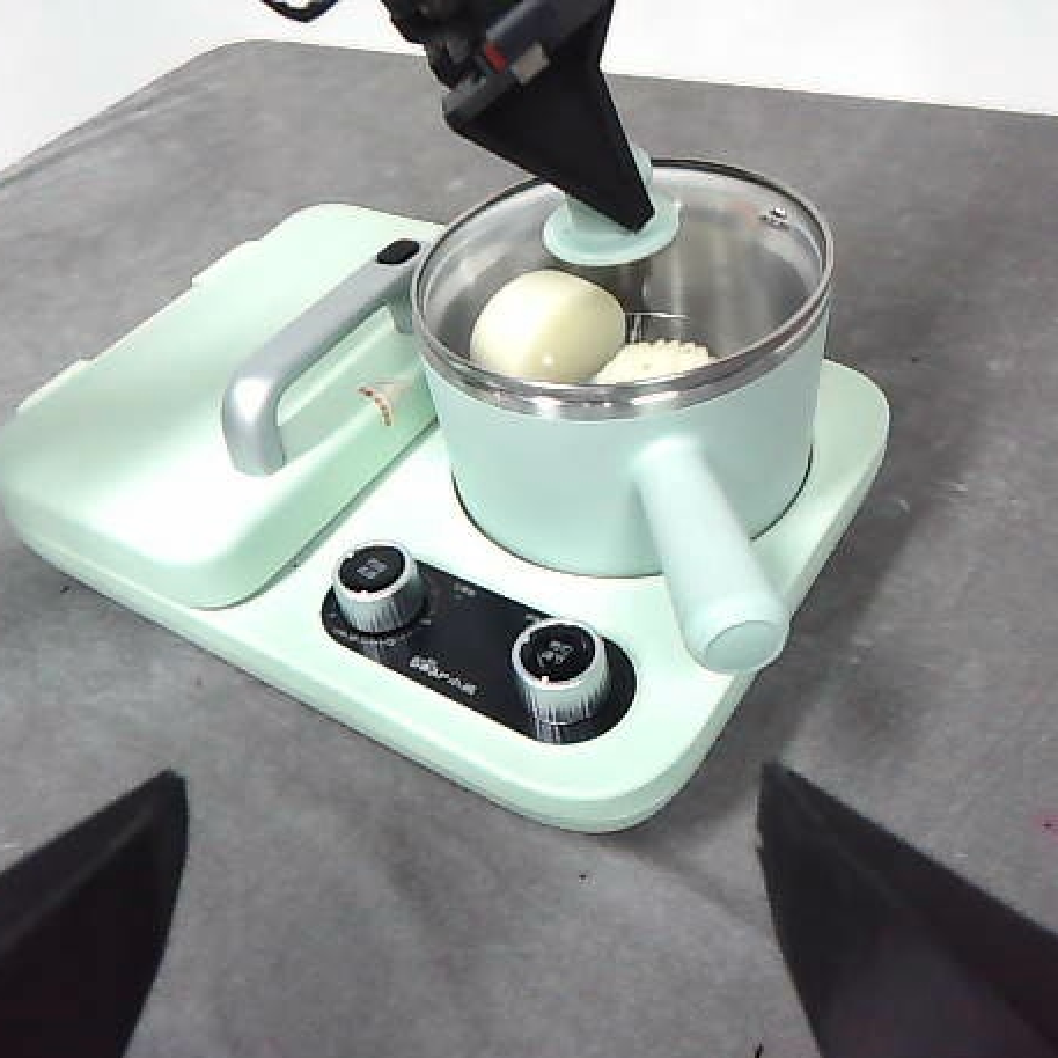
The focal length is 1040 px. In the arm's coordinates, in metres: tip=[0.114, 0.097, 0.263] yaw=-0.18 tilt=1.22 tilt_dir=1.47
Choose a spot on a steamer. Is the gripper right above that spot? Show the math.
Steamer: at (623, 464)
Going straight down, the gripper lands: below the picture
Error right in the picture ≈ 0.029 m
Error up in the picture ≈ 0.218 m
Picture right, in the arm's axes = (cos(yaw), sin(yaw)) = (cos(-0.18), sin(-0.18)) = (0.984, -0.179)
Picture up, in the arm's axes = (-sin(yaw), cos(yaw)) = (0.179, 0.984)
Move = error right × picture right + error up × picture up = 0.029 × (0.984, -0.179) + 0.218 × (0.179, 0.984) = (0.068, 0.209) m
Target = tip + move = (0.114, 0.097) + (0.068, 0.209) = (0.182, 0.306) m
Distance to move = √(0.068² + 0.209²) = 0.220 m
Lined up (within 0.02 m)? 0.220 ≥ 0.02, so no
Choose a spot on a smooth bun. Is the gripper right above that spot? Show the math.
Smooth bun: at (547, 325)
Going straight down, the gripper lands: below the picture
Error right in the picture ≈ 0.009 m
Error up in the picture ≈ 0.297 m
Picture right, in the arm's axes = (cos(yaw), sin(yaw)) = (cos(-0.18), sin(-0.18)) = (0.984, -0.179)
Picture up, in the arm's axes = (-sin(yaw), cos(yaw)) = (0.179, 0.984)
Move = error right × picture right + error up × picture up = 0.009 × (0.984, -0.179) + 0.297 × (0.179, 0.984) = (0.062, 0.291) m
Target = tip + move = (0.114, 0.097) + (0.062, 0.291) = (0.176, 0.388) m
Distance to move = √(0.062² + 0.291²) = 0.298 m
Lined up (within 0.02 m)? 0.298 ≥ 0.02, so no
